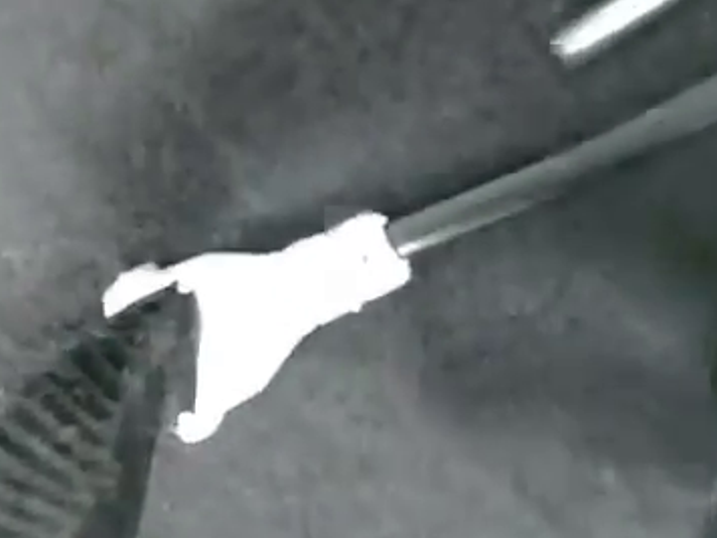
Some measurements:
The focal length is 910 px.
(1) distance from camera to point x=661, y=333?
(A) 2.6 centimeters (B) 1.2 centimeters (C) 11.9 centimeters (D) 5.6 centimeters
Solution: C
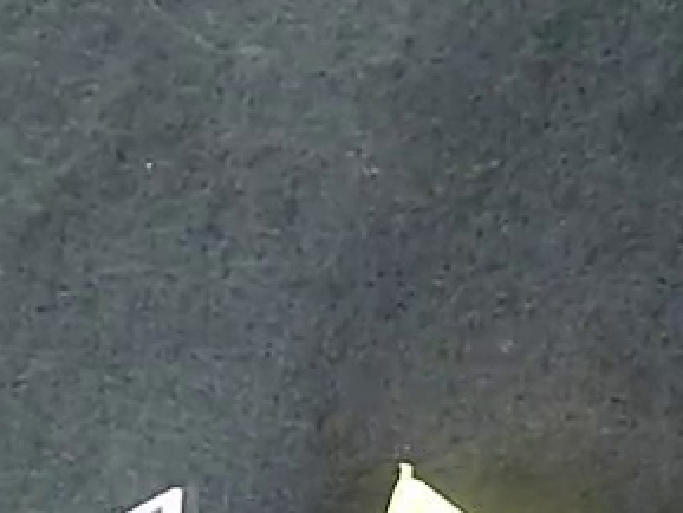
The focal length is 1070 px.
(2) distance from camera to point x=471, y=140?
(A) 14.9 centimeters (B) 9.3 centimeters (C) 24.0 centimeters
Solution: A
